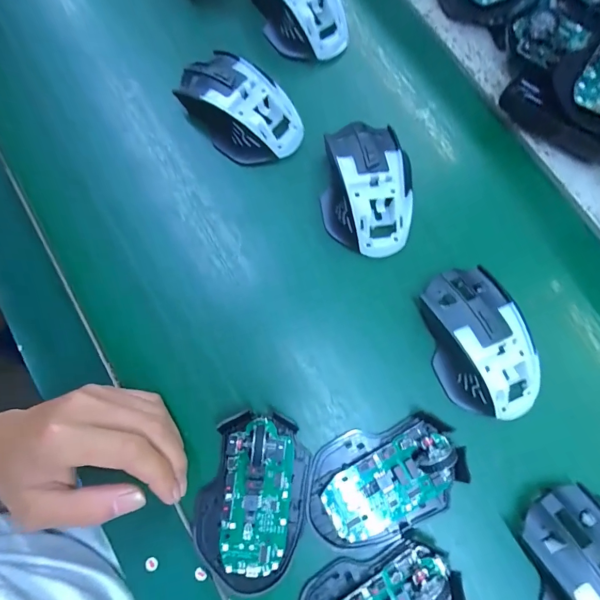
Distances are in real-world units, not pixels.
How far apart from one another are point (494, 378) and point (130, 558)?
28.2 centimetres

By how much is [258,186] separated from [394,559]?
0.986 feet

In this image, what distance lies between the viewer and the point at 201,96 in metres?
0.301

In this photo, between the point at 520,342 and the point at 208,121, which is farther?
the point at 208,121

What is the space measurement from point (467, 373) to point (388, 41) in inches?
12.66

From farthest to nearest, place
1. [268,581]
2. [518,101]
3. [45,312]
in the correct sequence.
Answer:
[518,101] > [45,312] > [268,581]

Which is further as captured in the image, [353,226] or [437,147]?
[437,147]

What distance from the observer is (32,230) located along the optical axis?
0.303 meters

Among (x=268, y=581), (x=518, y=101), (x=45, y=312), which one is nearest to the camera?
(x=268, y=581)

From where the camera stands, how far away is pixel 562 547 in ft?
0.821

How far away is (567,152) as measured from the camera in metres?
0.339

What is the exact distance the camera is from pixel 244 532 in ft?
0.850

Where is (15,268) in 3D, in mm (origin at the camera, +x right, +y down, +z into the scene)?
(-225, -25, 299)

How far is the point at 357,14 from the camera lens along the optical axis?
363 mm

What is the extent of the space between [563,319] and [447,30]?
302mm

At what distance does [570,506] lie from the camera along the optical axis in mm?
264

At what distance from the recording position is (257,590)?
25.4cm

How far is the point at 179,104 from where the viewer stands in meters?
0.320

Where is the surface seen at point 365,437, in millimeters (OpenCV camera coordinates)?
(49, 103, 283)

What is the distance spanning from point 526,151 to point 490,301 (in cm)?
16.2

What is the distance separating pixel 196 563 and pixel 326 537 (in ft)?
0.298

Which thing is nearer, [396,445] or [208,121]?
[396,445]

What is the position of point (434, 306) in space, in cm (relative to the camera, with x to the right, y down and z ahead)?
(10.2, 0.5, 28.6)
